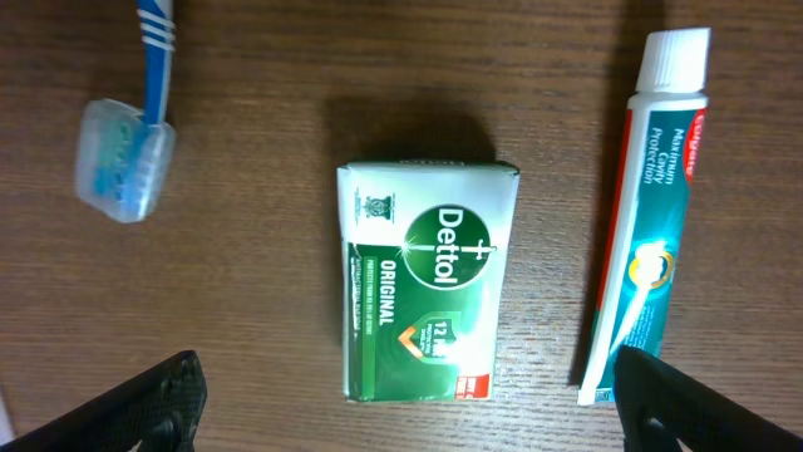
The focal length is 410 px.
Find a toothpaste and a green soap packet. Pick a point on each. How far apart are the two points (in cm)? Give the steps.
Toothpaste: at (646, 214), depth ≈ 13.6 cm
Green soap packet: at (427, 279), depth ≈ 13.2 cm
Gap in the image plane ≈ 7.7 cm
Depth gap = 13.6 − 13.2 = 0.4 cm
Total distance = √(gap in the image plane² + depth gap²) = √(7.7² + 0.4²) = 7.7 cm
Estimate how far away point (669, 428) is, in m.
0.075
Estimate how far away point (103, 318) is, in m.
0.165
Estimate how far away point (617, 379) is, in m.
0.093
